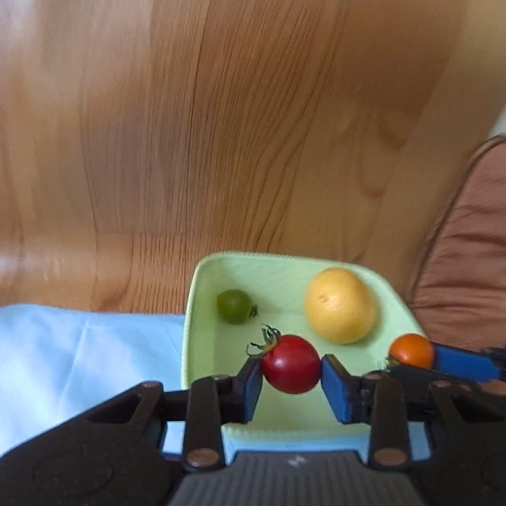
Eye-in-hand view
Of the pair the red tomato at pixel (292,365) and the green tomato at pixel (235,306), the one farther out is the green tomato.
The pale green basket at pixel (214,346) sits 9 inches from the camera.
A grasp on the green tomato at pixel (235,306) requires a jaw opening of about 1 inch.
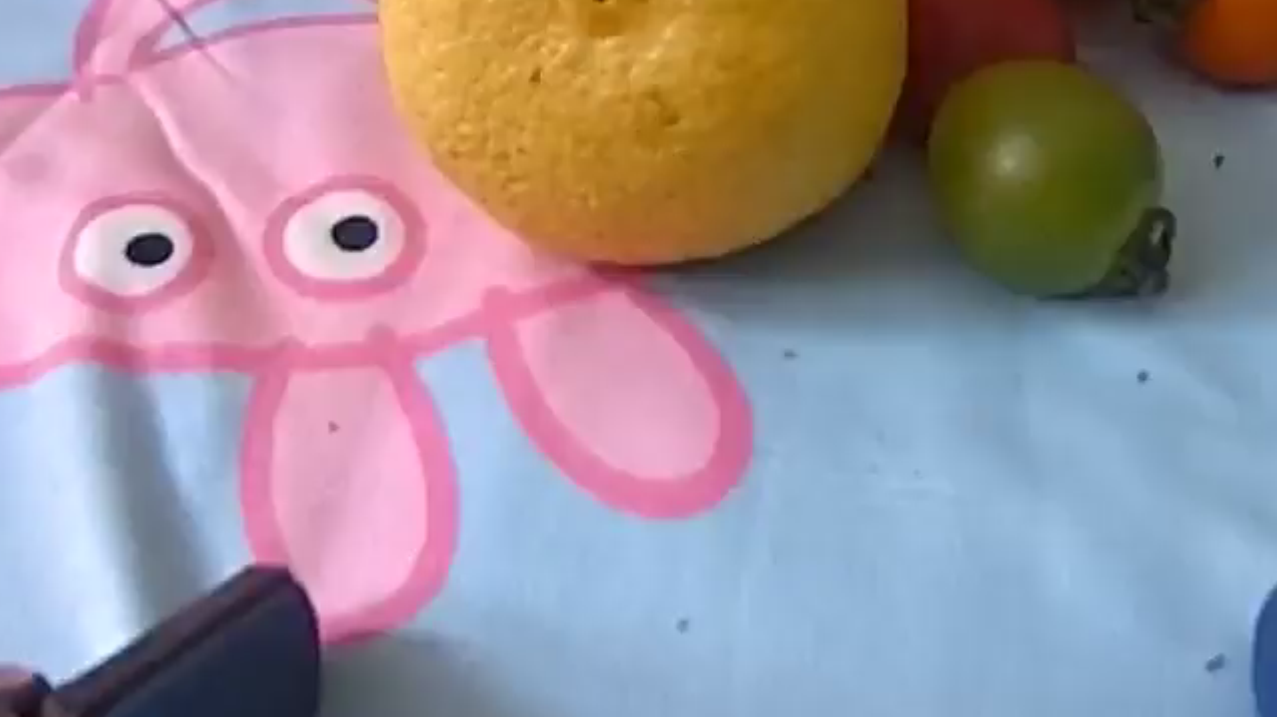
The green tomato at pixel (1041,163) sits 7 inches from the camera.
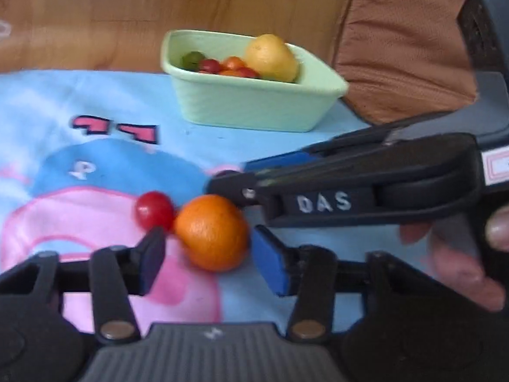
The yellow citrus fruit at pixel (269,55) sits 14 inches from the camera.
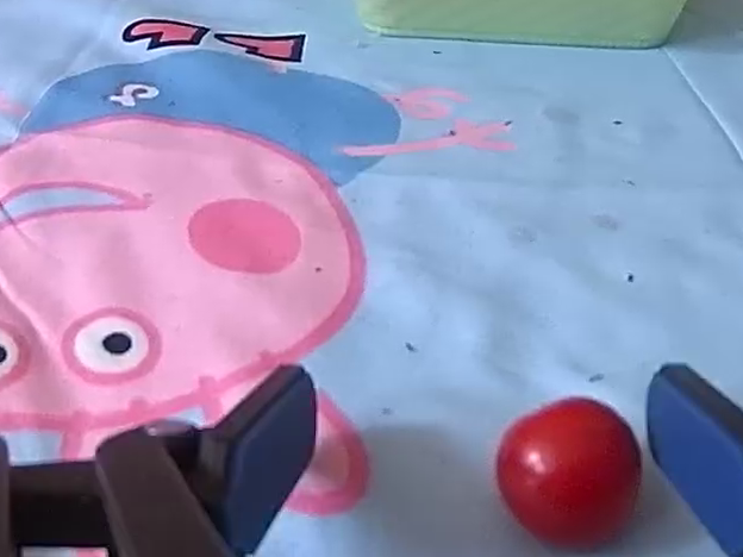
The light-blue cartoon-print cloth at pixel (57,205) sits 9 inches from the camera.
